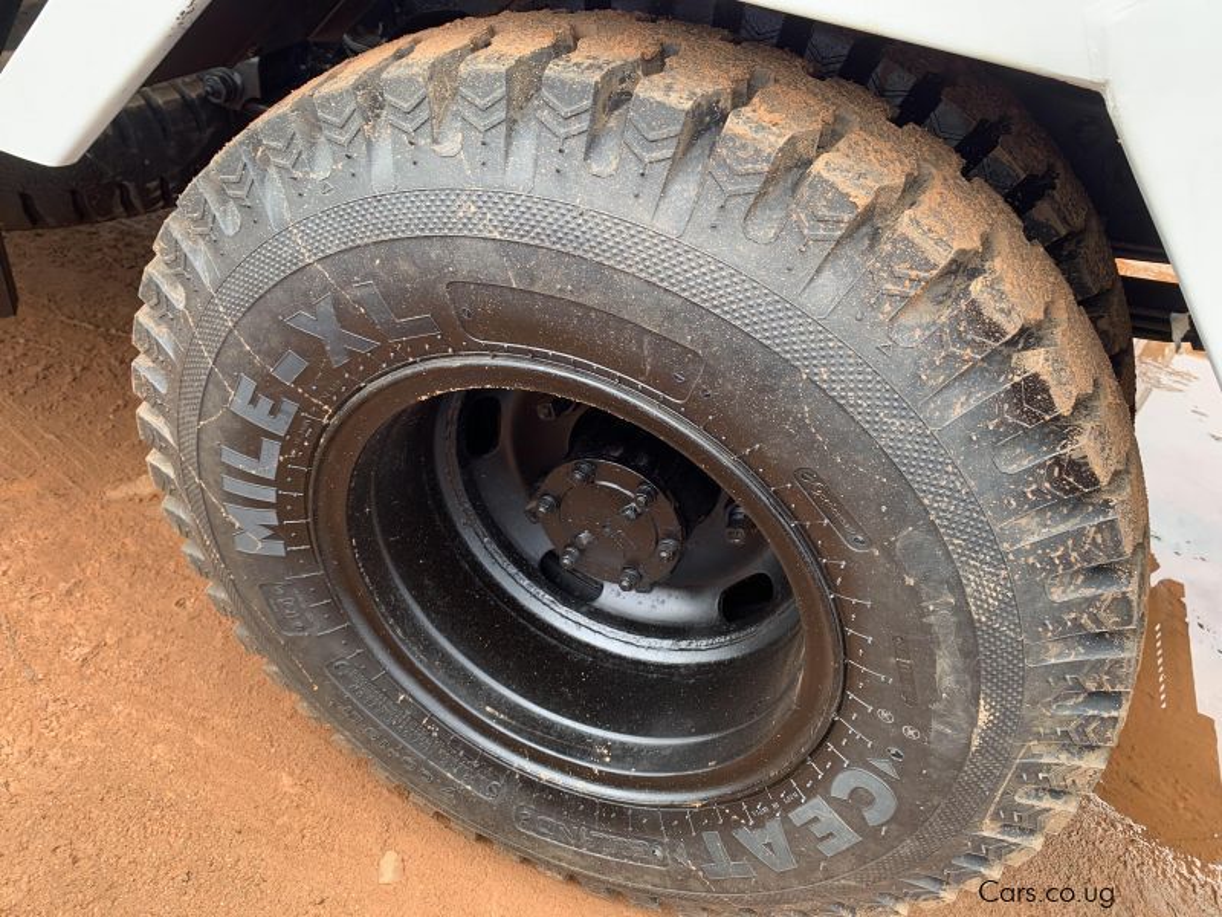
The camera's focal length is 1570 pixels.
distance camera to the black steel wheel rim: 1.3 meters
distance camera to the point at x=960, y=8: 0.9 meters
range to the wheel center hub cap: 1.2 meters
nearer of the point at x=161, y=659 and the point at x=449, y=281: The point at x=449, y=281
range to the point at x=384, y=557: 1.2 meters
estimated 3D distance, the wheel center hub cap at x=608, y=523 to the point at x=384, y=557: 0.2 meters
